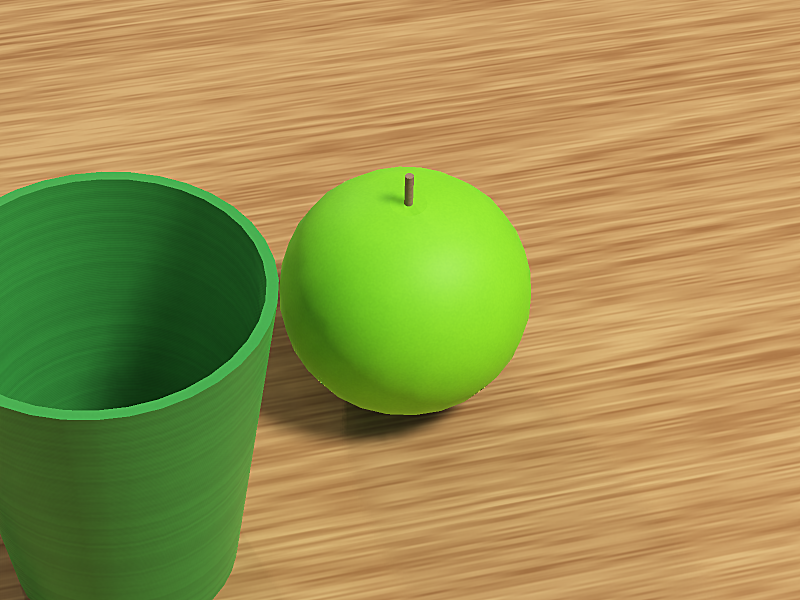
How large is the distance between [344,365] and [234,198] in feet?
0.40

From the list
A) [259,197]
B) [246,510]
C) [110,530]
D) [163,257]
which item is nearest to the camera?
[110,530]

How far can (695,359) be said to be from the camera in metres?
0.63

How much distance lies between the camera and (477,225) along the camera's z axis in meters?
0.57

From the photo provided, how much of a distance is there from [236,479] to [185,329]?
0.05 metres

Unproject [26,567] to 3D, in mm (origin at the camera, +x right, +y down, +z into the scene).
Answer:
(-98, 70, 534)

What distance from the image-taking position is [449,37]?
74.1 centimetres

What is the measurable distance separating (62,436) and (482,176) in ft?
0.82

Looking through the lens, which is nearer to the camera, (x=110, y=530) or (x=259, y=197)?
(x=110, y=530)

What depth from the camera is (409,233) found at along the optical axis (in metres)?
0.56

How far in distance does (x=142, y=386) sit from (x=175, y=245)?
0.168 feet

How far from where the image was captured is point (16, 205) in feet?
1.71

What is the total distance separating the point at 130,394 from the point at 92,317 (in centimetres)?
2.9

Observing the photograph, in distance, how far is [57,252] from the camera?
1.762 feet

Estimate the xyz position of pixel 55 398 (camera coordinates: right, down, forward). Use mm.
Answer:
(-95, 27, 562)

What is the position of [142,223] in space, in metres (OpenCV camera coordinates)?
(-0.068, -0.020, 0.535)

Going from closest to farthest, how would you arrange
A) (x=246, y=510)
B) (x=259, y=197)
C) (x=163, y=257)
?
(x=163, y=257) < (x=246, y=510) < (x=259, y=197)

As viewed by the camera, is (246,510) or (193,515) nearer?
(193,515)

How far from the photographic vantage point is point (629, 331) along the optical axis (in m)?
0.63

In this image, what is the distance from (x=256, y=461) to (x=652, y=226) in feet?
0.54

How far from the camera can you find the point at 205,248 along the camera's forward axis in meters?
0.53

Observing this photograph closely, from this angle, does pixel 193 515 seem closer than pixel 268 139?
Yes

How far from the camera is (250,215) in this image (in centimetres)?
66.9
